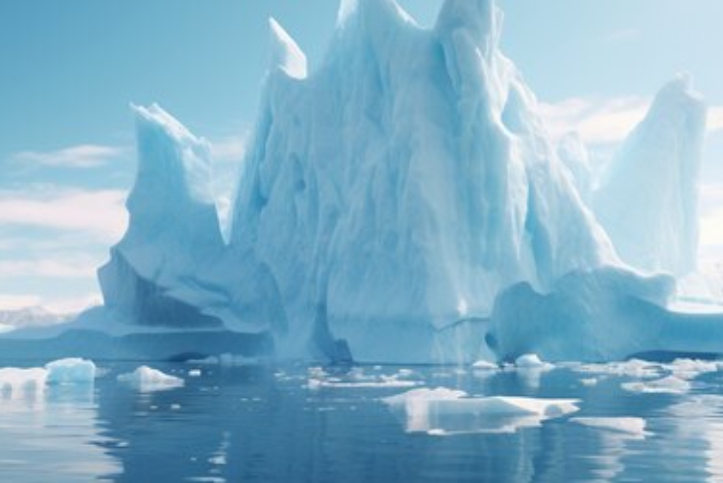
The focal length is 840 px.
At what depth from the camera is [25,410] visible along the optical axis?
48.6 ft

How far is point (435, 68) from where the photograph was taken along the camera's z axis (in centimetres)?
3112

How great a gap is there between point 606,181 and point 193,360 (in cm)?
2149

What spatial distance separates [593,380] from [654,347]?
391 inches

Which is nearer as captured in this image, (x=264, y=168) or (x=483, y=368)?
(x=483, y=368)

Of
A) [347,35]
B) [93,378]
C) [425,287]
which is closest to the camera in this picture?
[93,378]

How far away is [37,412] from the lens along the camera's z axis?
14.5m

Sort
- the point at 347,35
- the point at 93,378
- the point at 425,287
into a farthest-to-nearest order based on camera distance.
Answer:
the point at 347,35 → the point at 425,287 → the point at 93,378

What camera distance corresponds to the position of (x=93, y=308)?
3960cm

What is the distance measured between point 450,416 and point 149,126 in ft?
97.6

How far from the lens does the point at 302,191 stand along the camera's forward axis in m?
36.1

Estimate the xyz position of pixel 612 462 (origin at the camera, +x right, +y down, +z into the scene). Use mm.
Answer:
(2611, 2299, 8669)

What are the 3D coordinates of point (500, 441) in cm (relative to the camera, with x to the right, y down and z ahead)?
(174, 249, 1042)

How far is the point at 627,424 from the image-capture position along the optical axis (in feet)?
36.7

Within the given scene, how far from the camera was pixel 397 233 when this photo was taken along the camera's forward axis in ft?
99.8

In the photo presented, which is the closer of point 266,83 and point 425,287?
point 425,287

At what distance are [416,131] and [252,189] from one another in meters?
11.2

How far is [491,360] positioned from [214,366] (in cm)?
1089

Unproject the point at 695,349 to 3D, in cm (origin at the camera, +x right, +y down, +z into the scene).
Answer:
(1226, 395, 3056)

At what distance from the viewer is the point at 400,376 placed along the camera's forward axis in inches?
905

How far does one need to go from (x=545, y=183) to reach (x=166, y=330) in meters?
17.3

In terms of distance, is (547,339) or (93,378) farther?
(547,339)

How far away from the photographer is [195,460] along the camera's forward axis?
29.3ft
